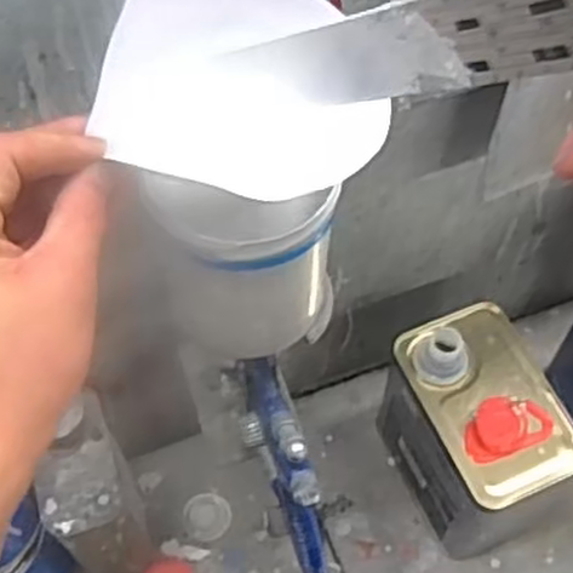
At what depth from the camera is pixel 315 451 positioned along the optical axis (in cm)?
88.8

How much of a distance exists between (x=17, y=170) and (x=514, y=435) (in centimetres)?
49.5

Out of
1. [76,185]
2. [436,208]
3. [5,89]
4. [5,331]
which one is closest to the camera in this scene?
[5,331]

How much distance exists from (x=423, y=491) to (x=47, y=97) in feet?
1.68

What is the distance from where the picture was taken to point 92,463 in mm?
689

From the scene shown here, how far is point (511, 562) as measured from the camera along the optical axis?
0.83 m

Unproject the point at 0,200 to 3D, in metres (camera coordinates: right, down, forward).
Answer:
(-0.103, -0.031, 0.328)

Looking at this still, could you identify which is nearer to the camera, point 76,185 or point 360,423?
point 76,185

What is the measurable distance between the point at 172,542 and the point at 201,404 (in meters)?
0.21

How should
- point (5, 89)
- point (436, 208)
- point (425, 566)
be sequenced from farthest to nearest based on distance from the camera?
point (425, 566) > point (436, 208) > point (5, 89)

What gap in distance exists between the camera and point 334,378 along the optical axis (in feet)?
3.02

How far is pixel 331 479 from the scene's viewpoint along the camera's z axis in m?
0.88

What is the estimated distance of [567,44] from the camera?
24.1 cm

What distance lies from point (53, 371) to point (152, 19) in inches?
5.87

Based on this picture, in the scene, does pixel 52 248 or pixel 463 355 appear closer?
pixel 52 248

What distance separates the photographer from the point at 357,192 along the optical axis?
27.45 inches

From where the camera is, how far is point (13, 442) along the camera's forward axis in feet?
1.06

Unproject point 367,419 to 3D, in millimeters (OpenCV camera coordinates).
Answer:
(83, 136, 896)

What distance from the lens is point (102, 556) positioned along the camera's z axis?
2.372 feet

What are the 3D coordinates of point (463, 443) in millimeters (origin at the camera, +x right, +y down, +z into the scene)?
(145, 129, 717)

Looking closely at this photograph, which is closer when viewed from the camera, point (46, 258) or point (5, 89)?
point (46, 258)

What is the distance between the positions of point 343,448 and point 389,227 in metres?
0.26

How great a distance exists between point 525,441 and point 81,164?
477 mm
